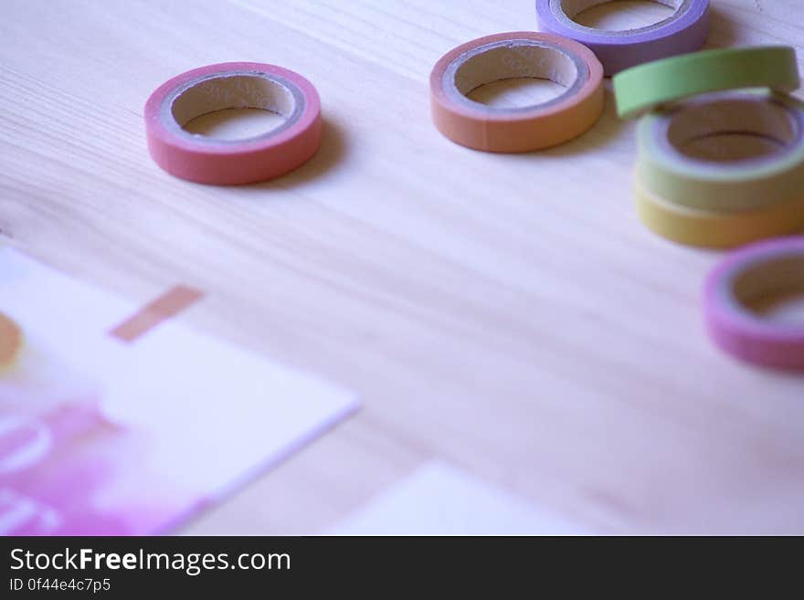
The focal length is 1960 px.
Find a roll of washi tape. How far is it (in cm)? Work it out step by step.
Pixel: (704, 77)
Edge pixels: (615, 91), (796, 62)
Size in the image = sqrt((796 - 615)**2 + (91 - 62)**2) = 183 px
Real size ~ 3.9 cm
Distance from the camera = focal length * real size / size in the image = 1960 * 3.9 / 183 = 41.8 cm
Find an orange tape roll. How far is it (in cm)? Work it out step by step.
Pixel: (513, 66)
Edge pixels: (430, 99), (602, 84)
Size in the image = sqrt((602 - 430)**2 + (99 - 84)**2) = 173 px
Real size ~ 4.0 cm
Distance from the camera = focal length * real size / size in the image = 1960 * 4.0 / 173 = 45.3 cm
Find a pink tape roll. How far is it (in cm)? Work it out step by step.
Pixel: (233, 95)
Edge pixels: (145, 130), (319, 117)
Size in the image = sqrt((319 - 145)**2 + (130 - 117)**2) = 174 px
Real size ~ 4.0 cm
Distance from the camera = focal length * real size / size in the image = 1960 * 4.0 / 174 = 45.1 cm
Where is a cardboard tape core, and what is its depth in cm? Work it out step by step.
Pixel: (233, 98)
Edge pixels: (163, 105), (301, 94)
Size in the image = sqrt((301 - 163)**2 + (105 - 94)**2) = 138 px
Real size ~ 3.2 cm
Distance from the camera = focal length * real size / size in the image = 1960 * 3.2 / 138 = 45.4 cm
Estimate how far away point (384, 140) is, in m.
0.453
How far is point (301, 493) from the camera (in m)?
0.368
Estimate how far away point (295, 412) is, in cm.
38.2
